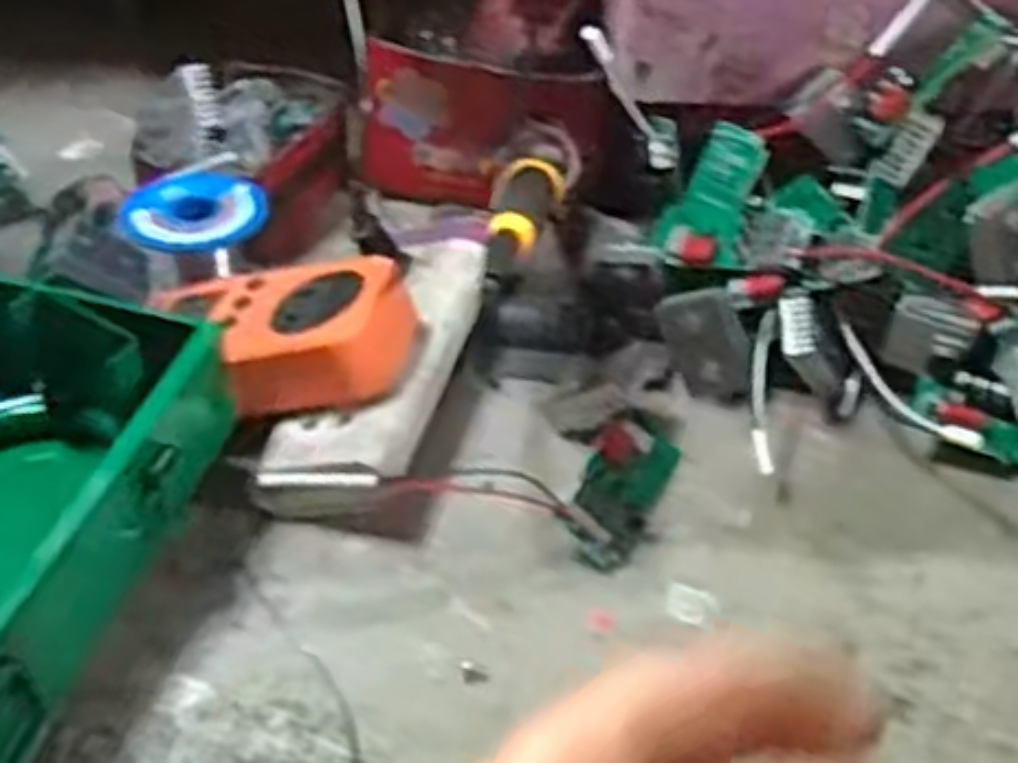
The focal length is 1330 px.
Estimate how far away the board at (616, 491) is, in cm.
53.5
